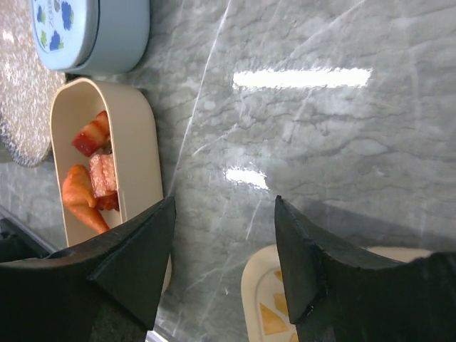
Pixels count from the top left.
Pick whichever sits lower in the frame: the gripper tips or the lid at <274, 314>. the lid at <274, 314>
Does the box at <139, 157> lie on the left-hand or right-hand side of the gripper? left
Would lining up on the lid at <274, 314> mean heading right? yep
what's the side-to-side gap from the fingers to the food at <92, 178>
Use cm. left: 10.5 centimeters
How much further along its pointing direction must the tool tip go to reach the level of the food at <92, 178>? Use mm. roughly 53 millimeters
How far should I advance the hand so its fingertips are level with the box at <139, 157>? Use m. roughly 0.057 meters
